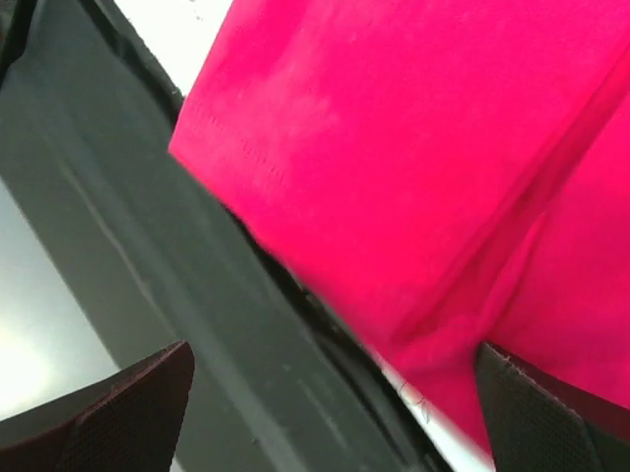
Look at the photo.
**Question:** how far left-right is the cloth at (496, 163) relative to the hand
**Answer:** right by 4.4 centimeters

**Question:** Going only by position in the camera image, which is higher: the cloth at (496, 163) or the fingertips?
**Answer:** the cloth at (496, 163)

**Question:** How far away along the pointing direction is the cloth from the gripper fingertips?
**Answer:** ~3.0 centimeters

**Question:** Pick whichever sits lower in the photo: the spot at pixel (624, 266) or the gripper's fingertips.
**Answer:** the gripper's fingertips

